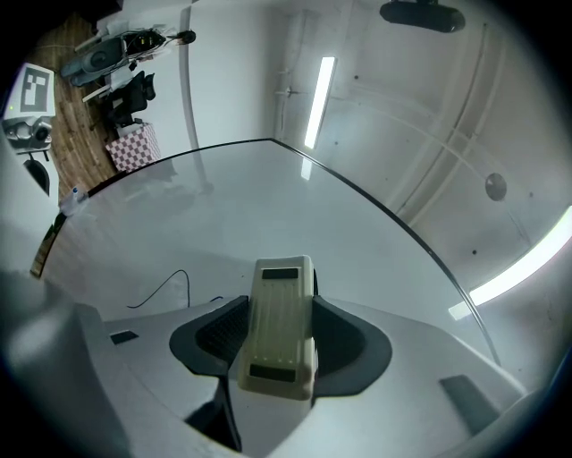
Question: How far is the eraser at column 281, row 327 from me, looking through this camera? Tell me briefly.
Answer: Somewhere near 8.3 cm.

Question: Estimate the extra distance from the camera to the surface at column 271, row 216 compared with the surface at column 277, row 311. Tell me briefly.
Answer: Around 11.4 cm, I think.

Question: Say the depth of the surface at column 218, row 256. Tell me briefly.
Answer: It's roughly 15.0 cm from the lens.

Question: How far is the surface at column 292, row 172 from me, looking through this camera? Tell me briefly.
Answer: About 31.6 cm.

